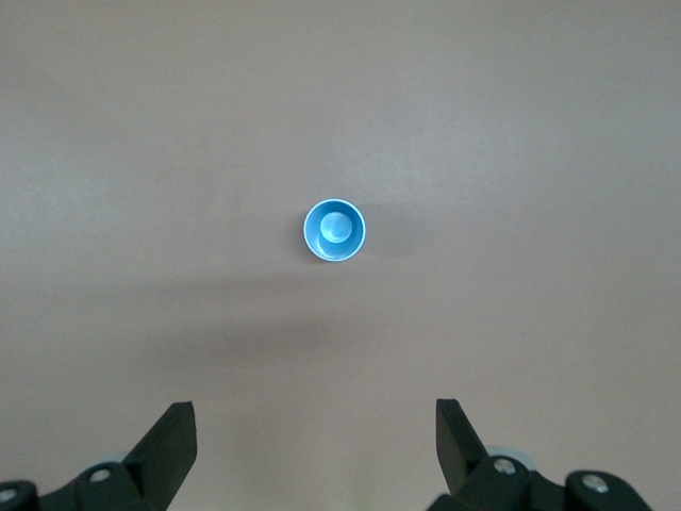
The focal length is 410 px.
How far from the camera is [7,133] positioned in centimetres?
62.0

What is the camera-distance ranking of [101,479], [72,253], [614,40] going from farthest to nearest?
[72,253], [614,40], [101,479]

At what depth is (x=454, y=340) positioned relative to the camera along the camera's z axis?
0.643 m

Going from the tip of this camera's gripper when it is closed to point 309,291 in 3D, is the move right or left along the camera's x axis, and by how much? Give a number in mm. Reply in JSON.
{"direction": "left", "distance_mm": 42}

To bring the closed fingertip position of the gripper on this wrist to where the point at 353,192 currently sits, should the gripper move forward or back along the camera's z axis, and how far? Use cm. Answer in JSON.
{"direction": "forward", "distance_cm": 45.5}

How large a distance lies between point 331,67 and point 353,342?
414mm

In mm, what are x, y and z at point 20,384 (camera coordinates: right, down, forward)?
(-528, 209, 668)

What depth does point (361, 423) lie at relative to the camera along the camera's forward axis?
664 mm

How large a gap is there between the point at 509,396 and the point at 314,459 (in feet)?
1.086

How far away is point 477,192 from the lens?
61.4 cm

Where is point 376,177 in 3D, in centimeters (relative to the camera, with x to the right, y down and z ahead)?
(4.9, -11.9, 61.6)

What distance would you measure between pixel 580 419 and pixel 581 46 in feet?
1.868

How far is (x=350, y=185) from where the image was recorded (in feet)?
2.028

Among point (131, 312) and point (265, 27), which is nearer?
point (265, 27)

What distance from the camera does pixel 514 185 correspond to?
2.007 ft

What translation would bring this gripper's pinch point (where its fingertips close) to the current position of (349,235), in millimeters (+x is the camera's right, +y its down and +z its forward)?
(20, -92, 460)

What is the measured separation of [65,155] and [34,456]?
1.638 ft

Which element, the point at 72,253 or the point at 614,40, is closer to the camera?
the point at 614,40

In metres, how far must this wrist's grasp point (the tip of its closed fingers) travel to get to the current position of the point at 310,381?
0.514

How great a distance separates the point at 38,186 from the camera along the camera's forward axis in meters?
0.629

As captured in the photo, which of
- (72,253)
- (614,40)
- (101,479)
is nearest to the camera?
(101,479)

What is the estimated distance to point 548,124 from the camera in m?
0.600

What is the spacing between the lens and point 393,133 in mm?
607

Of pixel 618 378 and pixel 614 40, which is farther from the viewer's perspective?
pixel 618 378

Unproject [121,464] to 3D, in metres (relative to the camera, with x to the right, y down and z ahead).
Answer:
(-0.062, 0.058, 0.113)

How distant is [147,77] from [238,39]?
147mm

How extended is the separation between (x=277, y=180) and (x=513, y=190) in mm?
354
